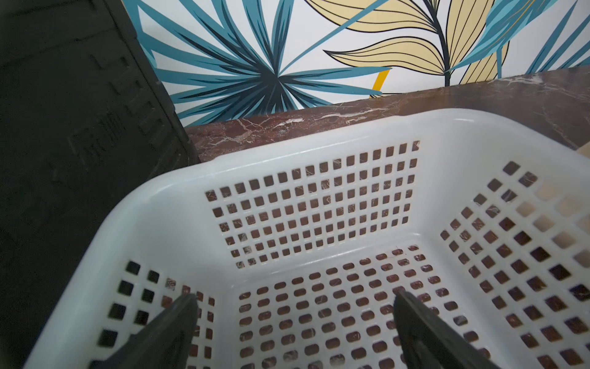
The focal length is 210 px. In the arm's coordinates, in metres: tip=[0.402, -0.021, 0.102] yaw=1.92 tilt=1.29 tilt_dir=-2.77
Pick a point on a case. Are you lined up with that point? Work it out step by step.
Case: at (79, 127)
Going straight down, the gripper lands at: (303, 344)
Offset right in the image ≈ -0.133 m
Offset up in the image ≈ 0.085 m
Image right, in the arm's axes = (cos(yaw), sin(yaw)) = (cos(1.92), sin(1.92)) = (-0.342, 0.940)
Image up, in the arm's axes = (-sin(yaw), cos(yaw)) = (-0.940, -0.342)
Move = offset right · image right + offset up · image up = -0.133 · (-0.342, 0.940) + 0.085 · (-0.940, -0.342) = (-0.034, -0.154) m
New position = tip + move = (0.402, -0.021) + (-0.034, -0.154) = (0.368, -0.175) m
Distance to move = √((-0.034)² + (-0.154)²) = 0.158 m
Lined up (within 0.02 m)? 0.158 ≥ 0.02, so no
